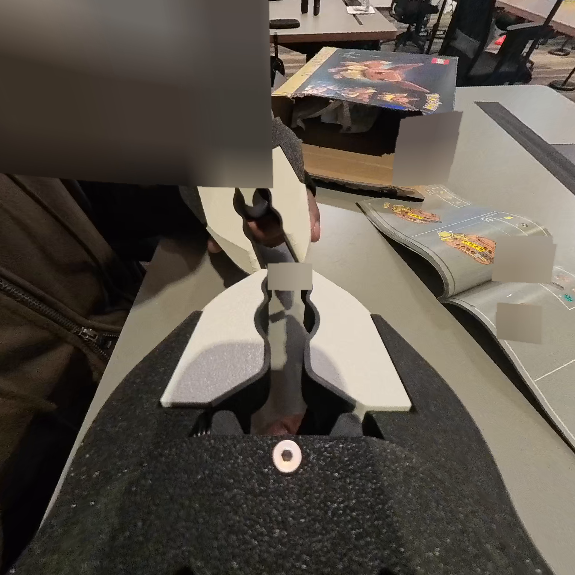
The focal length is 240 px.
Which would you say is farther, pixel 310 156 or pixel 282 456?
pixel 310 156

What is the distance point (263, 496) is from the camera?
0.145ft

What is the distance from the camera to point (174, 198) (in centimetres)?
28.0

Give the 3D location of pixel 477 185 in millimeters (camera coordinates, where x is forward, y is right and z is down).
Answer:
(358, 282, -151)

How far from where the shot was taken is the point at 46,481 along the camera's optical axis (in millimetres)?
185

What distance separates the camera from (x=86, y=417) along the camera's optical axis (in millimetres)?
198

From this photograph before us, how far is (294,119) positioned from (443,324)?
1.397 feet

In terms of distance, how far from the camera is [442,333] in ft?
0.759

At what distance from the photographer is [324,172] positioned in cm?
37.8

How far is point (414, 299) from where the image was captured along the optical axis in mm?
252

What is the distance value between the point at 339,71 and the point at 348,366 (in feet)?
1.757

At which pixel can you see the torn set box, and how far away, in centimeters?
(373, 93), 36.3 centimeters

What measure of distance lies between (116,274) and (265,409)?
23.1cm

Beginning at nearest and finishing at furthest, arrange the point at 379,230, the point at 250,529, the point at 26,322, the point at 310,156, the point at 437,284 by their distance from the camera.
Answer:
the point at 250,529 → the point at 26,322 → the point at 437,284 → the point at 379,230 → the point at 310,156

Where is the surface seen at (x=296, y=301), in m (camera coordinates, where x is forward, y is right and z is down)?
(0.256, 0.009, 0.014)

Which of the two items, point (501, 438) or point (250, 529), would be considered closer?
point (250, 529)

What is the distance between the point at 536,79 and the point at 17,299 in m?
4.684

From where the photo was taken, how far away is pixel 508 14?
2.333 metres
